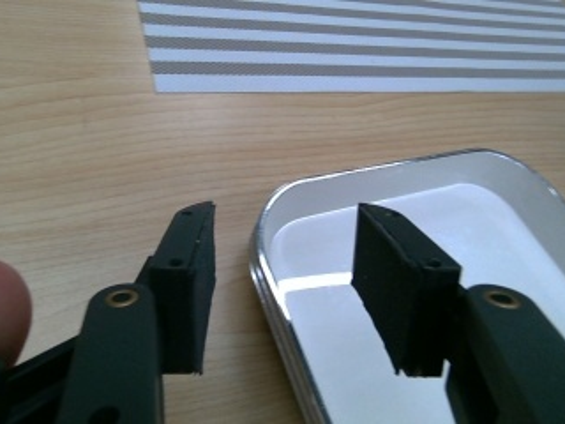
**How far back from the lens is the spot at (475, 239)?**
193 mm

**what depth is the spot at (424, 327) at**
78 mm

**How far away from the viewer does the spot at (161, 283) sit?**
72 mm

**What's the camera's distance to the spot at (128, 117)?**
181 mm

